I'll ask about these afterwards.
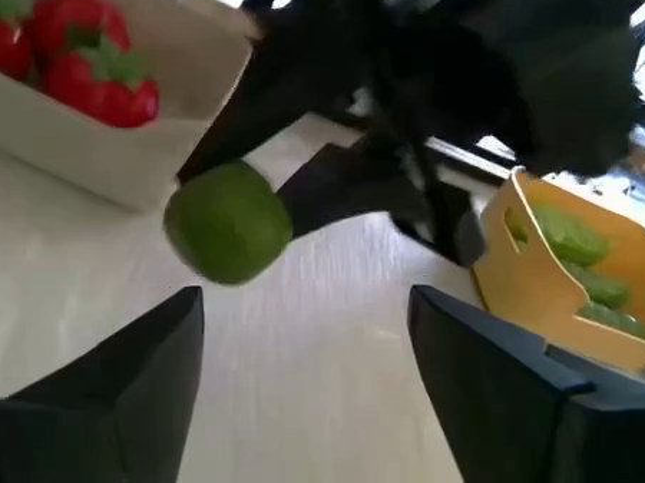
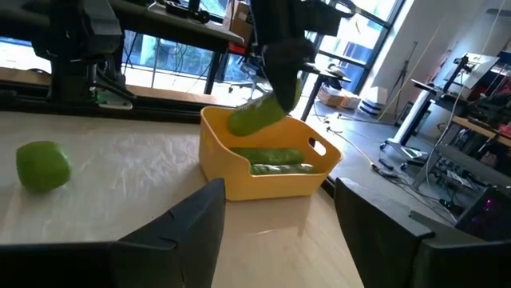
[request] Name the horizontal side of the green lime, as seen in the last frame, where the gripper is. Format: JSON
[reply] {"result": "right"}
